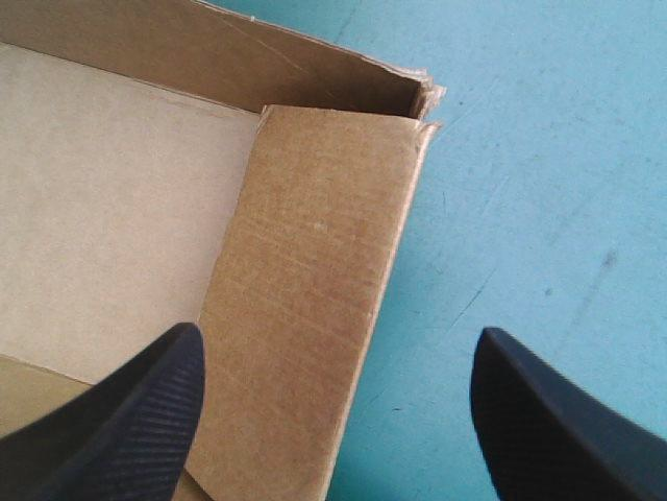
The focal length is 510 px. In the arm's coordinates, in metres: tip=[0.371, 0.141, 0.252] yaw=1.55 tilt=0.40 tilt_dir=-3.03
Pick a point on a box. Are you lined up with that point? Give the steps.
Box: pixel (212, 164)
Going straight down, the gripper lands at: (348, 292)
Error right in the picture ~ -0.080 m
Error up in the picture ~ 0.071 m
Picture right, in the arm's axes = (cos(yaw), sin(yaw)) = (cos(1.55), sin(1.55)) = (0.021, 1.000)
Picture up, in the arm's axes = (-sin(yaw), cos(yaw)) = (-1.000, 0.021)
Move = error right * picture right + error up * picture up = -0.080 * (0.021, 1.000) + 0.071 * (-1.000, 0.021) = (-0.073, -0.079) m
Goal = tip + move = (0.371, 0.141) + (-0.073, -0.079) = (0.298, 0.062) m
Length of the move = sqrt((-0.073)**2 + (-0.079)**2) = 0.108 m
Lined up (within 0.02 m)? 0.108 >= 0.02, so no
